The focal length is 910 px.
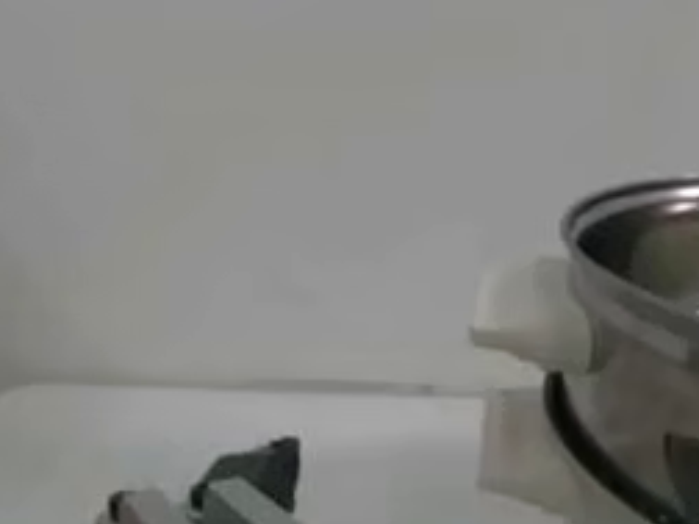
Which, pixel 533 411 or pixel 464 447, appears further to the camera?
pixel 464 447

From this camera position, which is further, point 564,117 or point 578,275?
point 564,117

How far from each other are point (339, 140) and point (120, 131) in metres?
0.164

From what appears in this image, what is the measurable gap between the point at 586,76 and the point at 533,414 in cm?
35.0

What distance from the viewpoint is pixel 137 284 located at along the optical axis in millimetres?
732

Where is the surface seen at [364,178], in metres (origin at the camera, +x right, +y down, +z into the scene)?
(0.013, -0.063, 0.688)

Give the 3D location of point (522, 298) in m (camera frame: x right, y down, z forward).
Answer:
(0.067, 0.014, 0.345)

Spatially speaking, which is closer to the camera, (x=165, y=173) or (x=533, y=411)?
(x=533, y=411)

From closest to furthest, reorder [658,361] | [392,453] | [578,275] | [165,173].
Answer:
[658,361] → [578,275] → [392,453] → [165,173]

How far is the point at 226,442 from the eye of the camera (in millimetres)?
651

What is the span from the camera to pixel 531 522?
0.552m

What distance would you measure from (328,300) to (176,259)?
122 millimetres

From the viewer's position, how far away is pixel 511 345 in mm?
329

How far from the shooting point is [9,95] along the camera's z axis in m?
0.698

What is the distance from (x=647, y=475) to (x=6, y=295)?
58.0 cm

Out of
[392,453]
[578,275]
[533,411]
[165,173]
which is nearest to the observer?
[578,275]

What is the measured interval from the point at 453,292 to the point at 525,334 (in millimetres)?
380

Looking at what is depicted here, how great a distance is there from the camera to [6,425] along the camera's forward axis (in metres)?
0.681

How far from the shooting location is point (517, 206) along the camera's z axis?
0.683 m

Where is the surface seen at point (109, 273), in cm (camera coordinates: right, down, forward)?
(-18.4, 0.8, 73.1)

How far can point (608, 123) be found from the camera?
25.85 inches

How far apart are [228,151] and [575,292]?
414mm

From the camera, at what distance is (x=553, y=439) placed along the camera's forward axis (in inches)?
13.69
